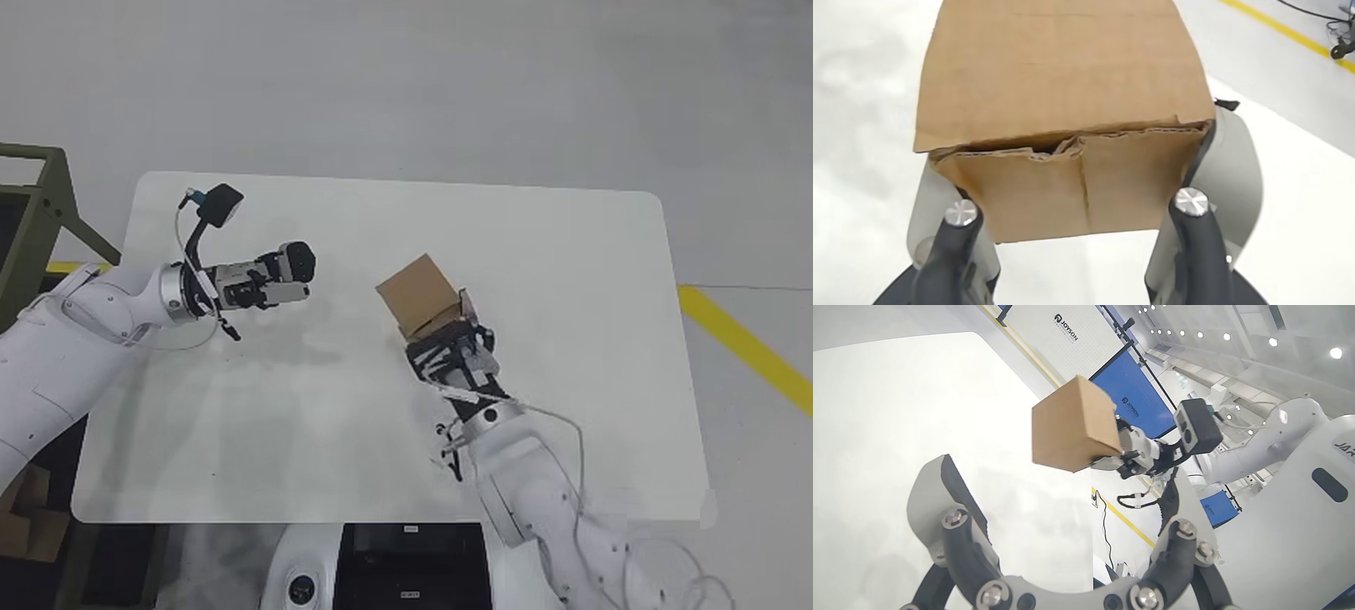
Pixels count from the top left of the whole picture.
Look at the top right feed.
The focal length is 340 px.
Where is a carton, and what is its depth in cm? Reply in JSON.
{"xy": [1063, 92], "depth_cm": 9.7}
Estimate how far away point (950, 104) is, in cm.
9.6
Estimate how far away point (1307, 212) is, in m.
0.390
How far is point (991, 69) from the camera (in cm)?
10.2
